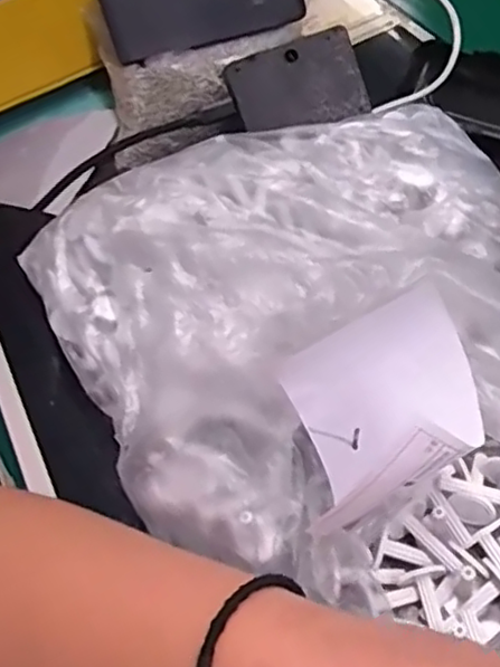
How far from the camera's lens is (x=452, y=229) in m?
0.326

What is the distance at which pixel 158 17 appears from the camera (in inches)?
17.08

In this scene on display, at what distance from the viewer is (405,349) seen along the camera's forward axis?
10.76 inches

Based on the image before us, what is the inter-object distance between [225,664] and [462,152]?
0.885ft

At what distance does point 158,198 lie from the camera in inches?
13.93

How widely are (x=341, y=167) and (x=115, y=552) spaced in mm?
212

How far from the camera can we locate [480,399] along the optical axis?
0.267 m

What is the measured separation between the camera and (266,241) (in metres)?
0.305

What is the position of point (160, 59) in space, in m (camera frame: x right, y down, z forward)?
(-0.057, -0.178, 0.444)

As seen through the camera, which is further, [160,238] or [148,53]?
[148,53]

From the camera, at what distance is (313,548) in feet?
0.955

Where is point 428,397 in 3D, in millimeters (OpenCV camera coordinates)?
(73, 26, 278)

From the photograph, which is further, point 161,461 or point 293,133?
point 293,133

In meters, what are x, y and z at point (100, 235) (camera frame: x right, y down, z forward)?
(-0.077, -0.052, 0.369)

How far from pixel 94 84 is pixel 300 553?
15.59 inches

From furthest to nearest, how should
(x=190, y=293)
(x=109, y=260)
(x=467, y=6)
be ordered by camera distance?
(x=467, y=6) → (x=109, y=260) → (x=190, y=293)

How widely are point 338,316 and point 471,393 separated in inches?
2.39

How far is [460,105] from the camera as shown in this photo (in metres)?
0.444

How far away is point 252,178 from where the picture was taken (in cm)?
35.6

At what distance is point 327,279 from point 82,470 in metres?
0.166

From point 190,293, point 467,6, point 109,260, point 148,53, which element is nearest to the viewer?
point 190,293

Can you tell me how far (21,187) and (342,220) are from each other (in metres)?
0.260
